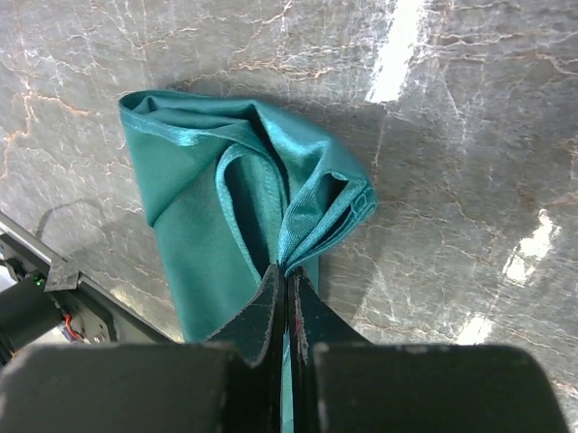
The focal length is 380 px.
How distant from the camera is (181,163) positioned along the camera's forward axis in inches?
7.50

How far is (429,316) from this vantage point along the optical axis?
0.17 meters

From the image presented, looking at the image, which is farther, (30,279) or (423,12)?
(30,279)

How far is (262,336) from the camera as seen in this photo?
8.1 centimetres

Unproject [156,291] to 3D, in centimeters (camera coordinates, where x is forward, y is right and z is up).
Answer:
(30.1, -10.5, -5.9)

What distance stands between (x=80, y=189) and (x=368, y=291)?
9.37 inches

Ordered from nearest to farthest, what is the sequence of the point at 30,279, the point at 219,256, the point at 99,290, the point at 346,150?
1. the point at 346,150
2. the point at 219,256
3. the point at 99,290
4. the point at 30,279

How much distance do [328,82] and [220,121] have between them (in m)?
0.05

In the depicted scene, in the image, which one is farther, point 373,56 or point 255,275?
point 255,275

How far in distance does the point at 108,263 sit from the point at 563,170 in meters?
0.33

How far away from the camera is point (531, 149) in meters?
0.12

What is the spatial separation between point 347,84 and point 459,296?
0.315 ft

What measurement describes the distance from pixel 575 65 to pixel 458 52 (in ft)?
0.10

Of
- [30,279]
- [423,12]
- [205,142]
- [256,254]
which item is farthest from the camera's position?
[30,279]

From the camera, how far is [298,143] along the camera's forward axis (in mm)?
146

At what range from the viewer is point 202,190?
20.4 centimetres

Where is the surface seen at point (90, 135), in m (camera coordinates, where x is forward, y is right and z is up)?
(0.252, -0.132, 0.054)

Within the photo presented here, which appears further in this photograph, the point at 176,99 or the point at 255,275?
the point at 255,275

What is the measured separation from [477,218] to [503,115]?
37 mm

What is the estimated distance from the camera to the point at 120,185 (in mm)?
260

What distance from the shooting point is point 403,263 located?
162 mm

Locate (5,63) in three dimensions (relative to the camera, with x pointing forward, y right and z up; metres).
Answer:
(0.272, -0.203, 0.110)

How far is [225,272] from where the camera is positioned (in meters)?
0.22
